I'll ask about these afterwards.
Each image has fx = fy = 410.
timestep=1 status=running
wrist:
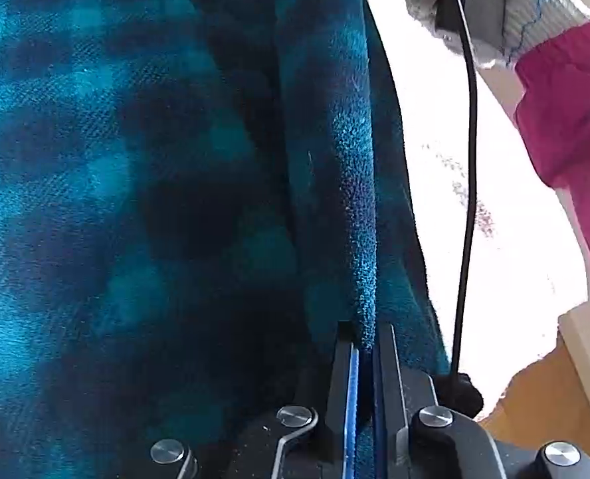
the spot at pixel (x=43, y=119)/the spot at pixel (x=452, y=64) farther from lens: the spot at pixel (x=452, y=64)
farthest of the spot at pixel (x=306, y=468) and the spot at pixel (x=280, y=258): the spot at pixel (x=280, y=258)
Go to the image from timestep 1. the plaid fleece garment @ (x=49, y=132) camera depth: 15 centimetres
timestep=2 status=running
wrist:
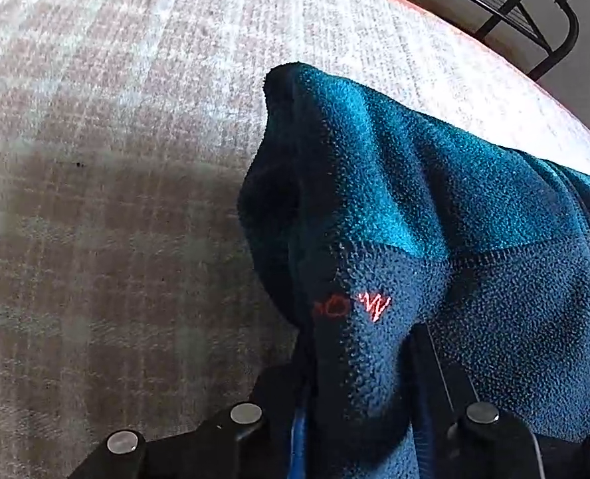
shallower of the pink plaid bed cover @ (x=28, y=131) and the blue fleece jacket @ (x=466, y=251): the blue fleece jacket
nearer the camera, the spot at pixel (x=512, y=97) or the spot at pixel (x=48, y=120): the spot at pixel (x=48, y=120)
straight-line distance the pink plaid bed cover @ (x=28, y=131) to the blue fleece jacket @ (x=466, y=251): 22 centimetres
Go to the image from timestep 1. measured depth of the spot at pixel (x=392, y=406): 9 centimetres
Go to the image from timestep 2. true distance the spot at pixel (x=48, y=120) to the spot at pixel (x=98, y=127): 3 centimetres
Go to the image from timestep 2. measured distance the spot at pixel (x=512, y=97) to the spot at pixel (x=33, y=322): 49 centimetres
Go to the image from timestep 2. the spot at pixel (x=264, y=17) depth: 28 centimetres
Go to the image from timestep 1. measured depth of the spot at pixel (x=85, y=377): 12 centimetres
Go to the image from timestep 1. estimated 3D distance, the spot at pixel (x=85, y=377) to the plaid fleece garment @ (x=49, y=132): 10 centimetres
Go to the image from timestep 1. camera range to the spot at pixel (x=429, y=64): 39 centimetres
